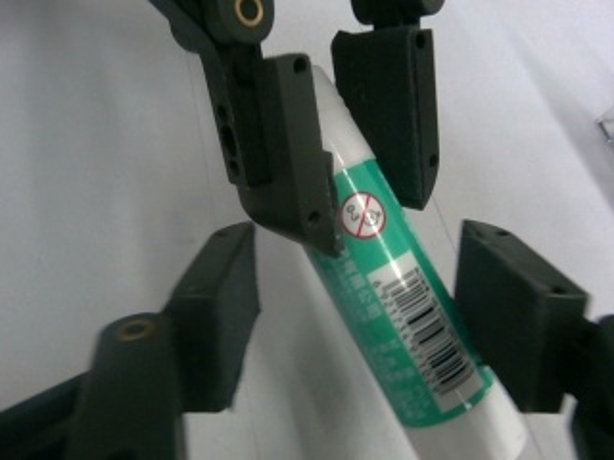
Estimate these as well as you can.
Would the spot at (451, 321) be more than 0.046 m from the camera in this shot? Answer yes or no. Yes
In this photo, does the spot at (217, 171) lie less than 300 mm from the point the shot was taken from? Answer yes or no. Yes
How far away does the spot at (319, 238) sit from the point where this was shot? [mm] Estimated at 81 mm.
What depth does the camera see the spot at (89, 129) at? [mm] Close to 158 mm.
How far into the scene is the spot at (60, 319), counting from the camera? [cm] I'd estimate 12.7 cm.
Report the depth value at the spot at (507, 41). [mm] 245 mm.
